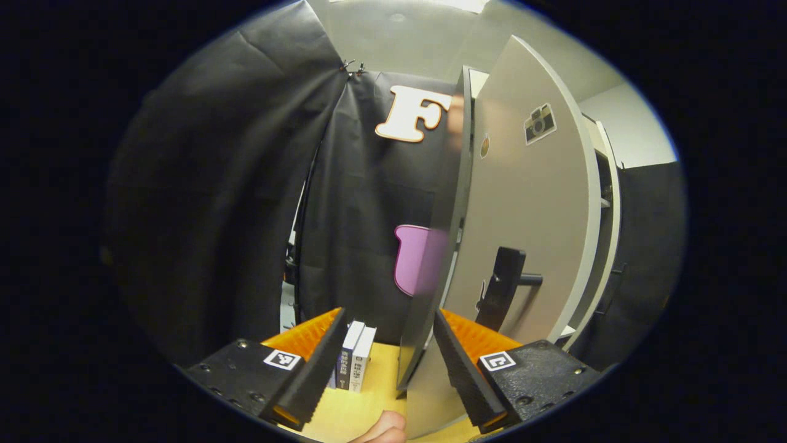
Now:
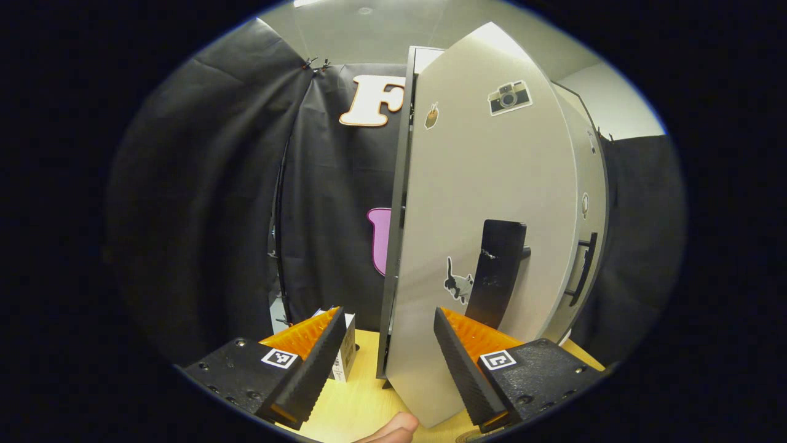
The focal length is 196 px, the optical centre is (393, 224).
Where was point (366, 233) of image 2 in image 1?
[390, 248]
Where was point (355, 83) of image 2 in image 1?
[392, 94]
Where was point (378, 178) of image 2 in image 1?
[408, 195]
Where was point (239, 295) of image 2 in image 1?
[251, 301]
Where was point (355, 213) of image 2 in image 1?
[381, 228]
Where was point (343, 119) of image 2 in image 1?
[379, 130]
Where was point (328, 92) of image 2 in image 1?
[362, 99]
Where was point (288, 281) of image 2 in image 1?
[304, 290]
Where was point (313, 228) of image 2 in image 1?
[337, 238]
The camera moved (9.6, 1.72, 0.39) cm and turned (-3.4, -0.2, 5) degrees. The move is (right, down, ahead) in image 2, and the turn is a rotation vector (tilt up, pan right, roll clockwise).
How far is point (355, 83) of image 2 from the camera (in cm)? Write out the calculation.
Match in image 1: (392, 94)
Lens distortion: too large to triangulate
Estimated depth ≈ 58.6 cm
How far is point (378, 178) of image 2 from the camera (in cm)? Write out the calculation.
Match in image 1: (408, 195)
Lens distortion: too large to triangulate
Estimated depth ≈ 65.3 cm
